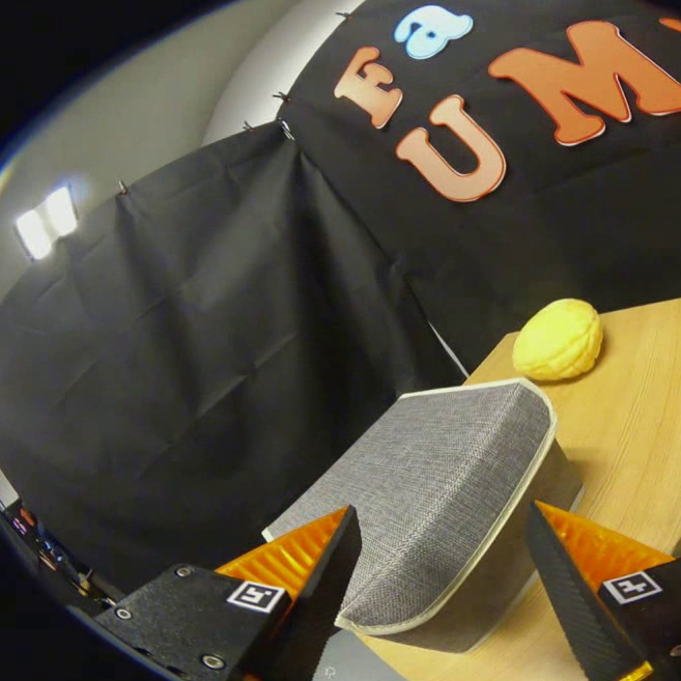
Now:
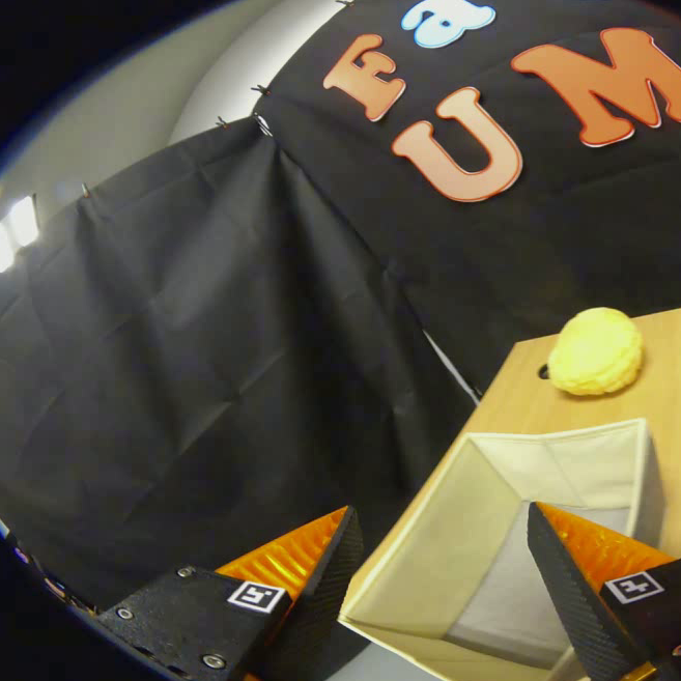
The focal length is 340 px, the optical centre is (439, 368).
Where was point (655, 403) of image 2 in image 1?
[606, 391]
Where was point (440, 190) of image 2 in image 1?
[438, 190]
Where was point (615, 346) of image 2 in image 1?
[569, 333]
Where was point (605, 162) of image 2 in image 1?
[583, 158]
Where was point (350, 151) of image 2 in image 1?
[362, 155]
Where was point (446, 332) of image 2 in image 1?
[447, 322]
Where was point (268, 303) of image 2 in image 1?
[286, 291]
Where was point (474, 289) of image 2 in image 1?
[472, 282]
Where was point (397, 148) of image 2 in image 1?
[400, 153]
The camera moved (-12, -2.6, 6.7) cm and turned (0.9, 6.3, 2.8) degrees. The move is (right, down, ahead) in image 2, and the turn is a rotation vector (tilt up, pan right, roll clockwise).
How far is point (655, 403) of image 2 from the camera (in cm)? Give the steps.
Same point in image 1: (606, 391)
Lens distortion: too large to triangulate
Depth by eye ≈ 42.8 cm
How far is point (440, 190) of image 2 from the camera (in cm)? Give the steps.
Same point in image 1: (438, 190)
Lens distortion: too large to triangulate
Depth by eye ≈ 75.4 cm
